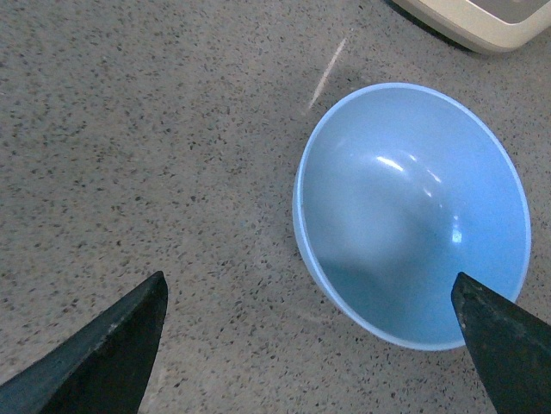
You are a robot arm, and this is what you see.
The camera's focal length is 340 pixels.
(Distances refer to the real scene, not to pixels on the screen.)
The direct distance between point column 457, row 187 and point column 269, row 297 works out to five inches.
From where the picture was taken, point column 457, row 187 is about nine inches away.
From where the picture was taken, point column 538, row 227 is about ten inches away.
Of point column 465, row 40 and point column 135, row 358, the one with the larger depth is point column 465, row 40.
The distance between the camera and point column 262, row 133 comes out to nine inches.
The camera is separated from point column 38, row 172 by seven inches.
